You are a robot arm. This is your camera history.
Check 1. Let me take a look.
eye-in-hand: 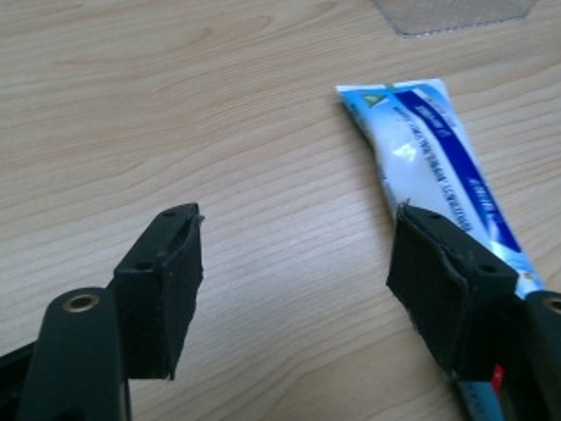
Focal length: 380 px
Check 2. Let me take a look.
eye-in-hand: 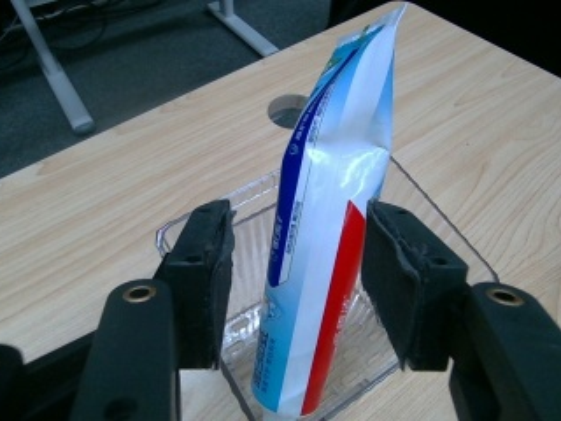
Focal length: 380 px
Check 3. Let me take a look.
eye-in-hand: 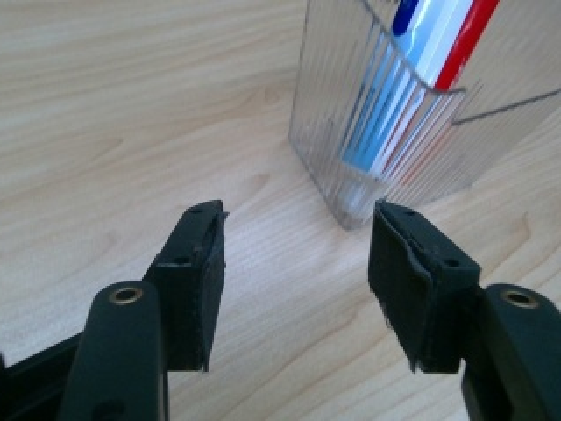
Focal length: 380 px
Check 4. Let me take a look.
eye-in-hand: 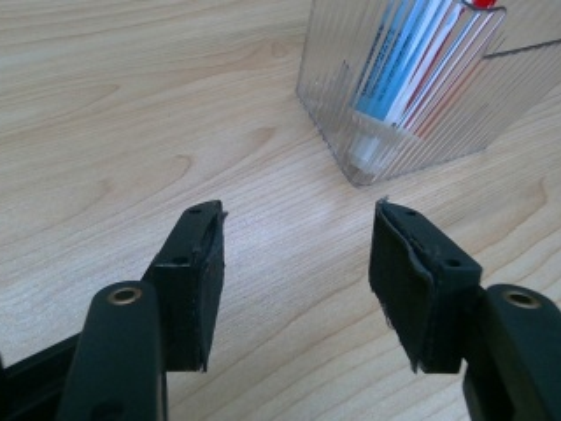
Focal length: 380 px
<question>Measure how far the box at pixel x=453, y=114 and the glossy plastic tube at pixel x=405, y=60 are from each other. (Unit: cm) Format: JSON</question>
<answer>{"answer_cm": 4.4}</answer>
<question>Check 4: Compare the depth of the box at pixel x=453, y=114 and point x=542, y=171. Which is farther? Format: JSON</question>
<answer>{"answer": "point x=542, y=171"}</answer>
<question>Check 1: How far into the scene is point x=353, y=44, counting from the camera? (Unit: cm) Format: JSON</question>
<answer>{"answer_cm": 24.7}</answer>
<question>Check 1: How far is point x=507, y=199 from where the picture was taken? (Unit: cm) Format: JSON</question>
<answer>{"answer_cm": 18.9}</answer>
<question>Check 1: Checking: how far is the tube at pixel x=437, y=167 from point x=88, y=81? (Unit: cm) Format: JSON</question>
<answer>{"answer_cm": 19.4}</answer>
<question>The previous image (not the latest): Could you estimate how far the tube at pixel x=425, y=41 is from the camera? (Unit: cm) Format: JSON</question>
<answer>{"answer_cm": 17.6}</answer>
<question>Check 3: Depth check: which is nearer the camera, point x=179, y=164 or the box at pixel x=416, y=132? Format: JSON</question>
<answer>{"answer": "box at pixel x=416, y=132"}</answer>
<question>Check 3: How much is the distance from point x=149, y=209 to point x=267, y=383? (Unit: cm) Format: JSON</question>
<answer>{"answer_cm": 10.9}</answer>
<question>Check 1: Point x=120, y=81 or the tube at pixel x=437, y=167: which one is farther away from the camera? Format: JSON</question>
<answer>{"answer": "point x=120, y=81"}</answer>
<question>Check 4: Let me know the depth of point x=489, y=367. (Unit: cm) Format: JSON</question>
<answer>{"answer_cm": 6.6}</answer>
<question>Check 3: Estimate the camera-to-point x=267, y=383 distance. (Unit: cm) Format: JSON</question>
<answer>{"answer_cm": 17.2}</answer>
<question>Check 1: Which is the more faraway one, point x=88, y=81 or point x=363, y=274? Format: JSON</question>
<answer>{"answer": "point x=88, y=81"}</answer>
